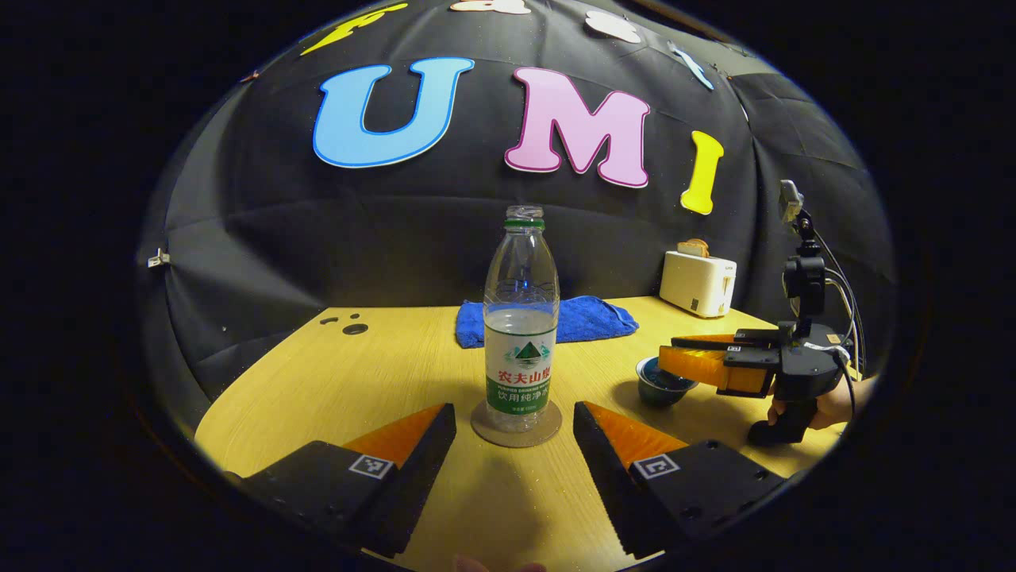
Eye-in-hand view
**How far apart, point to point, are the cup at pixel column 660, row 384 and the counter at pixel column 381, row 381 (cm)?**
About 33.1 cm.

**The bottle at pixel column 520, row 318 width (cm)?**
Maybe 5.5 cm.

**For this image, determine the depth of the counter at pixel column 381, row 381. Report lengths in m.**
The depth is 0.281 m.

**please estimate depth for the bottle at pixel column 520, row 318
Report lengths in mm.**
Maybe 181 mm.

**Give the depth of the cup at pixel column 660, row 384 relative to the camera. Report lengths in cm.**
I'd estimate 22.4 cm.

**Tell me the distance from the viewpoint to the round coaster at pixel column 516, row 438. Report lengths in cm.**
It's about 20.6 cm away.

